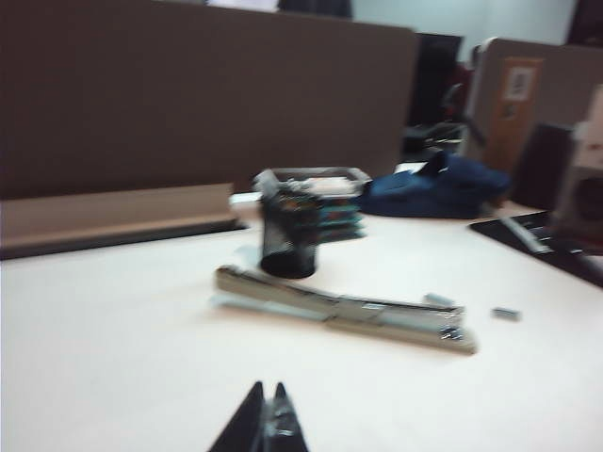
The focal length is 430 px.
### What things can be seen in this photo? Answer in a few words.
White table, dark mesh holder, long flat object, clear container, blue cloth-like item, partitions

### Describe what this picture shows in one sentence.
A gripper points toward a white tabletop with a long, narrow object lying on it, a dark round holder and a clear container behind that, and a dark partition along the back.

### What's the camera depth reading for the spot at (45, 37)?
59.8 centimetres

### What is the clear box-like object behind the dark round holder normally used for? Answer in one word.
Storage

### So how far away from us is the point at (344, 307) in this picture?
46.5 centimetres

